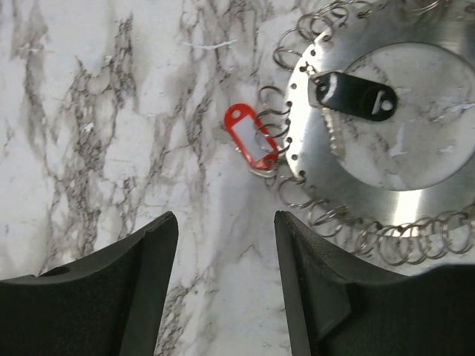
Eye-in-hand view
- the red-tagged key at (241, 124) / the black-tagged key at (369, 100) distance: 0.080m.
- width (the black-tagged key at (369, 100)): 0.022m.
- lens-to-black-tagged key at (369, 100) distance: 0.170m.
